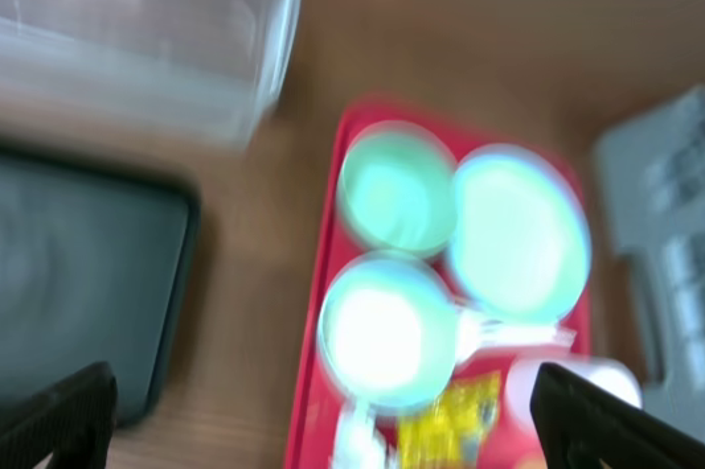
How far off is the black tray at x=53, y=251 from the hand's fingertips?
The distance separating the black tray at x=53, y=251 from the fingertips is 29.3 cm.
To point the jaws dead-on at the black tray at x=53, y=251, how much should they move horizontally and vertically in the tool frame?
The alignment correction needed for the black tray at x=53, y=251 in the end effector's frame is 20.0 cm to the left and 7.7 cm down.
